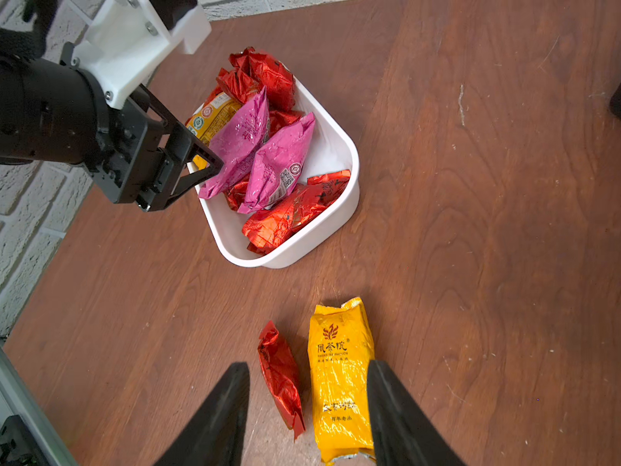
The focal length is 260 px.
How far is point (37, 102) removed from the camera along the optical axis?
0.469ft

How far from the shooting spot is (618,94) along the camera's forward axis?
0.21m

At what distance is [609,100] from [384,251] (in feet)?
0.76

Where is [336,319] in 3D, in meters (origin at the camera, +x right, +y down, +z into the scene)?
(0.023, 0.071, 0.232)

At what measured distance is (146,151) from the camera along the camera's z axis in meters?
0.18

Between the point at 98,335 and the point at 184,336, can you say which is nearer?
the point at 184,336

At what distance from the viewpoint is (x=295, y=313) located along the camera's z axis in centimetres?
27.6

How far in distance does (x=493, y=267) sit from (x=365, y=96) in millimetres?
237

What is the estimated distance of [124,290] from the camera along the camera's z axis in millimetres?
387

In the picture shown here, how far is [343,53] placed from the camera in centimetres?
37.4

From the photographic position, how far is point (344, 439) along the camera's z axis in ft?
0.65

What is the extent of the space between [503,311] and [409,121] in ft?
0.67

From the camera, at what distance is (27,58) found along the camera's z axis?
0.14 metres

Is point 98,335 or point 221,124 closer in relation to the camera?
point 221,124

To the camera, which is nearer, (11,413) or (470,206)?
(470,206)

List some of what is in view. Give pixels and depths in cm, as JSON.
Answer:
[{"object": "loose red sachet", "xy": [281, 379], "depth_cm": 21.5}, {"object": "loose yellow sachet", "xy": [339, 374], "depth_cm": 21.1}]

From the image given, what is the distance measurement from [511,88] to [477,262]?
0.585ft

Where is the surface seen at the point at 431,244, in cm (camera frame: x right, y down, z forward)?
(11.5, 1.0, 24.8)
